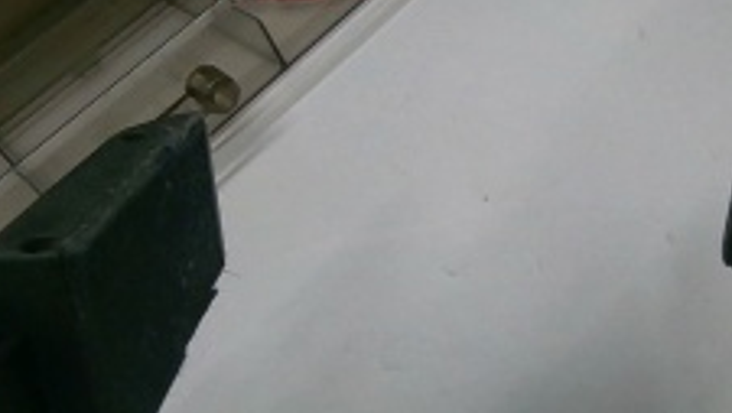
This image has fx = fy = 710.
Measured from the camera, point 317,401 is 5.7 in away.
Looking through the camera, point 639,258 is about 5.4 in away.
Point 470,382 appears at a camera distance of 5.3 in.
